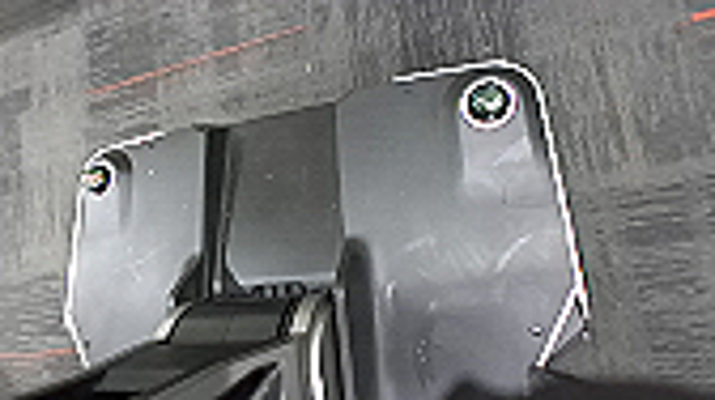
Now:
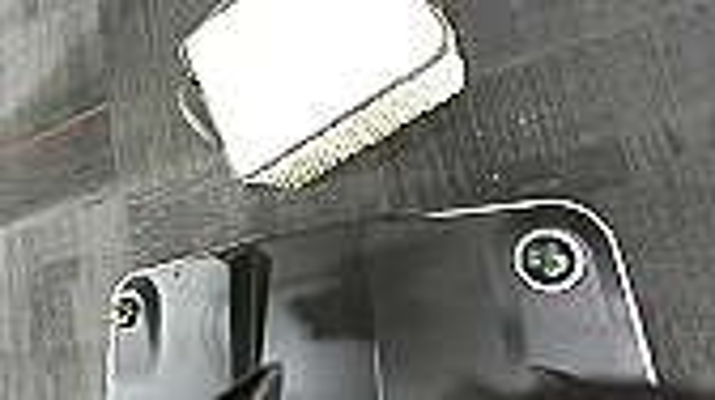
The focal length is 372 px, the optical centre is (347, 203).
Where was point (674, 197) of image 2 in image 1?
[592, 116]
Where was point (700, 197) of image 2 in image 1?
[611, 116]
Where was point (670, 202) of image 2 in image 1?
[589, 119]
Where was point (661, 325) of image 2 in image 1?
[576, 221]
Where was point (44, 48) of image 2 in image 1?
out of view
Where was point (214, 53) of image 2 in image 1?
out of view
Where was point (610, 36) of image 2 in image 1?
out of view
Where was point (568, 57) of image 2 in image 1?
out of view
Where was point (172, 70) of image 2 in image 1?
out of view
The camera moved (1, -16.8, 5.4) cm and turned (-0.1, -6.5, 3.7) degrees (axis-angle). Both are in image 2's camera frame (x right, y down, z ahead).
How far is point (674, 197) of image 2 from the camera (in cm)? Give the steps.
Same point in image 1: (592, 116)
Lens distortion: small
With the camera's turn undone = (592, 116) rotated by (0.1, 6.5, -3.7) degrees = (651, 89)
Shift in y = 89 - 197 = -108 px
Pixels from centre = 89 - 203 = -114 px
Depth = (focal length · move down - pixels from centre · move ahead) / shift = (372 · (-16.8) - (-114) · 5.4) / (-108) = (-6249.6 - (-615.6)) / (-108) = -5634 / (-108) = 52.2 cm
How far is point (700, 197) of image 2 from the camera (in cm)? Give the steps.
Same point in image 1: (611, 116)
Lens distortion: small
With the camera's turn undone = (611, 116) rotated by (0.1, 6.5, -3.7) degrees = (673, 87)
Shift in y = 87 - 197 = -110 px
Pixels from centre = 87 - 203 = -116 px
Depth = (focal length · move down - pixels from centre · move ahead) / shift = (372 · (-16.8) - (-116) · 5.4) / (-110) = (-6249.6 - (-626.4)) / (-110) = -5623.2 / (-110) = 51.1 cm
